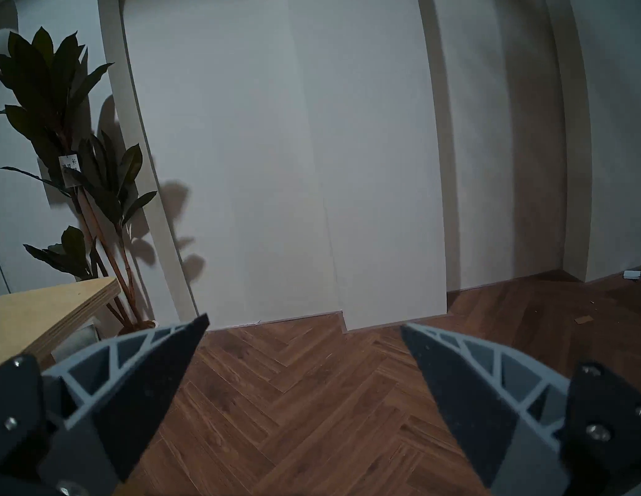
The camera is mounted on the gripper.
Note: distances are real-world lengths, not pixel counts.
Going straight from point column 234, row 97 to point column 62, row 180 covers 80 cm.
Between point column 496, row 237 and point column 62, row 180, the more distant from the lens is point column 496, row 237.
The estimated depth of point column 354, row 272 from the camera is 137 cm.
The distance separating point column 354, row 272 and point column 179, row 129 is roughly 106 cm.
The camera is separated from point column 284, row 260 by 154 cm.
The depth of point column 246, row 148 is 137 cm.
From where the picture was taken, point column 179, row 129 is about 133 cm away.
